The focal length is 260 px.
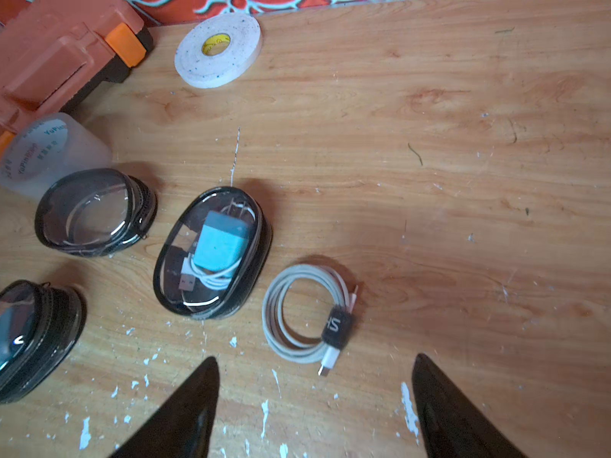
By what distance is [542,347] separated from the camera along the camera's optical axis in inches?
6.62

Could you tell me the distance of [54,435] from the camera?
22.6 cm

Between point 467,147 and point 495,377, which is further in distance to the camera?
point 467,147

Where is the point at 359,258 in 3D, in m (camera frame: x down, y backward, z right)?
(0.023, -0.218, 0.047)

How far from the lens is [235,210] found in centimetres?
22.6

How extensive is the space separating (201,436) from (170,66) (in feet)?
1.423

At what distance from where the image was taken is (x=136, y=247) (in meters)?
0.277

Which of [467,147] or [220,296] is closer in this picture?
[220,296]

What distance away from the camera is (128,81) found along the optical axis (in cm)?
38.4

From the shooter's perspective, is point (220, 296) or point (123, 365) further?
point (123, 365)

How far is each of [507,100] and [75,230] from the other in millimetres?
464

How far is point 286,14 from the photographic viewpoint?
35.7 cm

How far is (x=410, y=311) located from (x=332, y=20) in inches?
13.69

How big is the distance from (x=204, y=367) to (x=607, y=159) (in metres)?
0.318

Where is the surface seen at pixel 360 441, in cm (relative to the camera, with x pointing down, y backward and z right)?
(13.4, -17.5, 3.8)

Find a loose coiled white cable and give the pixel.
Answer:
[308, 313]

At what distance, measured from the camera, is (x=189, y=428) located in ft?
0.255

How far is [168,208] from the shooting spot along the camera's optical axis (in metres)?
0.285
